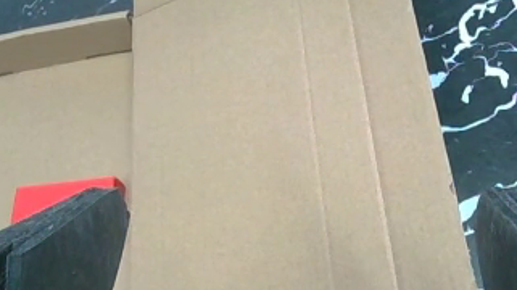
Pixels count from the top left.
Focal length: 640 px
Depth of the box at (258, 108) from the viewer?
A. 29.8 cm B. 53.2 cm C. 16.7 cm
A. 29.8 cm
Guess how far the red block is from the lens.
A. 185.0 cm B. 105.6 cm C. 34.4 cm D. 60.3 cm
C. 34.4 cm
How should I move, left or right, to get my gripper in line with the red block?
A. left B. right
A. left
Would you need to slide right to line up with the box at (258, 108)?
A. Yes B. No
B. No
